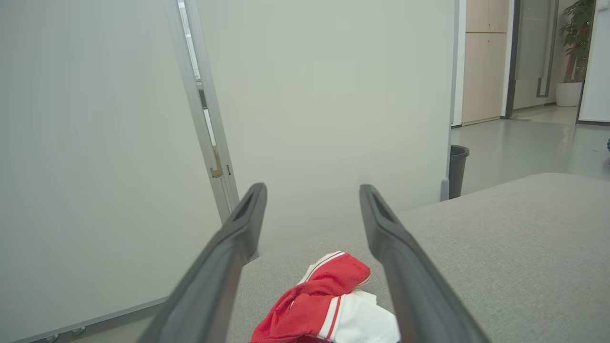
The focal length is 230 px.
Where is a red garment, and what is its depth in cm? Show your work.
Pixel: (303, 311)
Edges: (290, 289), (336, 326)
Apparent size = √((336 - 290)² + (326 - 289)²) = 59 px
Physical size ≈ 7.7 cm
Distance = focal length · physical size / apparent size = 230 · 7.7 / 59 = 30.0 cm
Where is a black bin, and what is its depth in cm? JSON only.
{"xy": [460, 151], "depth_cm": 124.5}
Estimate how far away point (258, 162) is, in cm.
81.5
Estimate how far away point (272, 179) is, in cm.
84.6
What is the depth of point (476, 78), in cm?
292.5
